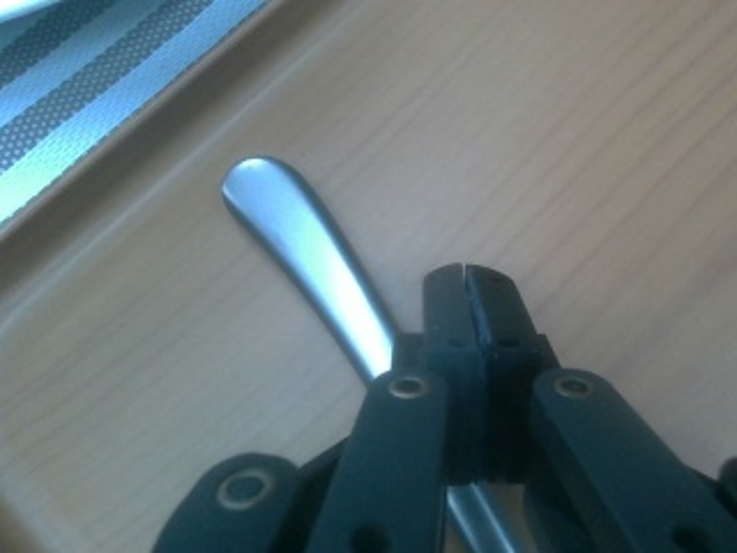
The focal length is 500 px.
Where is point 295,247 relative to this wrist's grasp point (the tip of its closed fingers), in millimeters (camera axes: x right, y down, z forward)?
(-37, -14, 5)

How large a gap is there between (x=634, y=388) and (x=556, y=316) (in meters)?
0.023

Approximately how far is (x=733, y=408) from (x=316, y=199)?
4.16 inches

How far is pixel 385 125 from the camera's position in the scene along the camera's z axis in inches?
5.05

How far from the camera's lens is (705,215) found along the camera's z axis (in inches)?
4.47

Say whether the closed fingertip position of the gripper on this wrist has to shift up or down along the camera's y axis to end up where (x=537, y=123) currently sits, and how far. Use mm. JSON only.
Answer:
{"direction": "up", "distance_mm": 47}

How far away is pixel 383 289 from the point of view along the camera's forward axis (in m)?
0.117

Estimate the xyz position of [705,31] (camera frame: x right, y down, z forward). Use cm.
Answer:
(9.2, -6.7, 12.7)

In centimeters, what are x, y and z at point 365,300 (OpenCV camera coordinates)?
(-0.1, 0.5, 11.2)

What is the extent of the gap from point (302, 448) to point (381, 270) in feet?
0.141

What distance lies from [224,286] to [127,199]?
34 millimetres

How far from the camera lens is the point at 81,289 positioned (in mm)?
124

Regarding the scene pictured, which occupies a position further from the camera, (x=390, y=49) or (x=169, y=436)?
(x=390, y=49)

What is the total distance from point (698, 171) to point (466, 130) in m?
0.059

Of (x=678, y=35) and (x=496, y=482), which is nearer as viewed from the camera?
(x=496, y=482)

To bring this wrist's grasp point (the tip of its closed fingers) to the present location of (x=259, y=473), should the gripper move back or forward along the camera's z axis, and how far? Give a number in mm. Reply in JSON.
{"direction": "back", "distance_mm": 54}

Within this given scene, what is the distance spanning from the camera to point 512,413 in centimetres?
7.4

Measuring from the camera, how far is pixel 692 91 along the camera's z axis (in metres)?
0.123

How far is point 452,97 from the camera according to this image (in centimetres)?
12.9

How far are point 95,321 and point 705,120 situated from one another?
0.517 feet

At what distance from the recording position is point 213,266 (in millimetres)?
122

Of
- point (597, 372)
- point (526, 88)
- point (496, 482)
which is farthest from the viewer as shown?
point (526, 88)

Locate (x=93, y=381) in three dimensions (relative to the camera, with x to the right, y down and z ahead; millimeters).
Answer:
(-61, 24, 118)

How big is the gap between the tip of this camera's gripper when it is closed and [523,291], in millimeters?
16

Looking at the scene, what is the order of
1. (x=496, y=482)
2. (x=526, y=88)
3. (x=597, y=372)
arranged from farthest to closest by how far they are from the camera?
(x=526, y=88) → (x=597, y=372) → (x=496, y=482)

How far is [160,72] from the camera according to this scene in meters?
0.144
